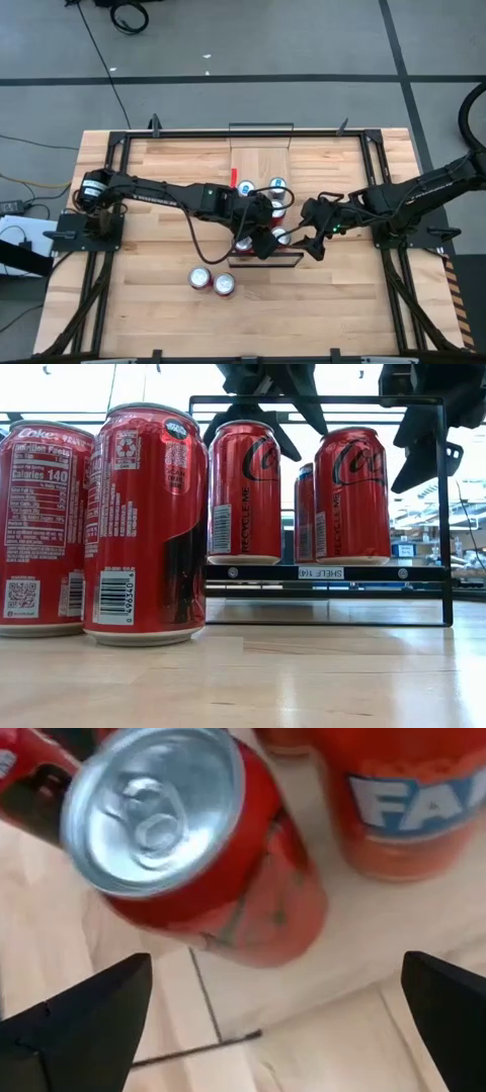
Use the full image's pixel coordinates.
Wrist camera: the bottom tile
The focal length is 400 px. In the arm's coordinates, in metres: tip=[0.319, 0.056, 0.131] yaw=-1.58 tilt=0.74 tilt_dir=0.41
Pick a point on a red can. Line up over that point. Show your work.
Red can: at (186, 847)
Where the gripper would land: (331, 993)
Offset right in the image ≈ -0.015 m
Offset up in the image ≈ 0.025 m
Image right, in the arm's axes = (cos(yaw), sin(yaw)) = (cos(-1.58), sin(-1.58)) = (-0.009, -1.000)
Image up, in the arm's axes = (-sin(yaw), cos(yaw)) = (1.000, -0.009)
Move = offset right × image right + offset up × image up = -0.015 × (-0.009, -1.000) + 0.025 × (1.000, -0.009) = (0.025, 0.015) m
Target = tip + move = (0.319, 0.056) + (0.025, 0.015) = (0.344, 0.071) m
Distance to move = √(0.025² + 0.015²) = 0.029 m
Lined up already (within 0.02 m)? 0.029 ≥ 0.02, so no
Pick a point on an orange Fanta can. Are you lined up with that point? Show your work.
Orange Fanta can: at (418, 775)
Where the gripper would land: (331, 993)
Offset right in the image ≈ 0.041 m
Offset up in the image ≈ 0.047 m
Image right, in the arm's axes = (cos(yaw), sin(yaw)) = (cos(-1.58), sin(-1.58)) = (-0.009, -1.000)
Image up, in the arm's axes = (-sin(yaw), cos(yaw)) = (1.000, -0.009)
Move = offset right × image right + offset up × image up = 0.041 × (-0.009, -1.000) + 0.047 × (1.000, -0.009) = (0.047, -0.041) m
Target = tip + move = (0.319, 0.056) + (0.047, -0.041) = (0.366, 0.015) m
Distance to move = √(0.047² + (-0.041)²) = 0.062 m
Lined up (within 0.02 m)? 0.062 ≥ 0.02, so no
